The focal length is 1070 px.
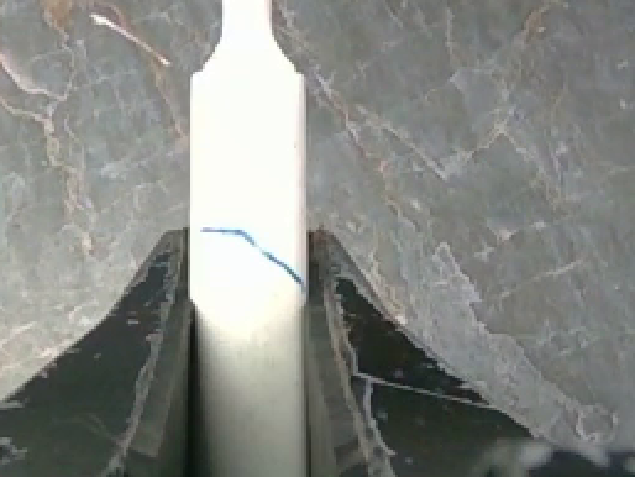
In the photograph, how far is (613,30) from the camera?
0.343 metres

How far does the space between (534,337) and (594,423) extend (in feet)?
0.090

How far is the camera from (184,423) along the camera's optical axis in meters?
0.096

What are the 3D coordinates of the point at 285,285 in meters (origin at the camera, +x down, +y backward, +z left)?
(0.005, -0.114, 0.004)

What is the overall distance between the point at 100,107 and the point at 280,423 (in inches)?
9.55

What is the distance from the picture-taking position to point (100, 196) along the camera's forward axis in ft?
1.063

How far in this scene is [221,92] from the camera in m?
0.116

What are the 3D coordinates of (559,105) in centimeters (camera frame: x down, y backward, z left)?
(-4.2, -33.4, -7.5)

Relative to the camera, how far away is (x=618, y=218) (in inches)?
12.57

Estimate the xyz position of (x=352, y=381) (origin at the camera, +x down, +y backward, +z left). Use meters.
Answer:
(0.012, -0.092, -0.003)

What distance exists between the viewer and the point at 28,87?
1.113ft

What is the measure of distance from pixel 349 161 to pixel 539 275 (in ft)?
0.214

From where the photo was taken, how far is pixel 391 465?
7.3cm

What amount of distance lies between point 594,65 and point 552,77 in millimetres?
14

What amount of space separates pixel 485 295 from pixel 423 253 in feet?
0.070

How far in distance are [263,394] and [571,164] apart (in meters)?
0.233

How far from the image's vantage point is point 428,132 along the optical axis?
13.01 inches

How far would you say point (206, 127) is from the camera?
0.116 meters
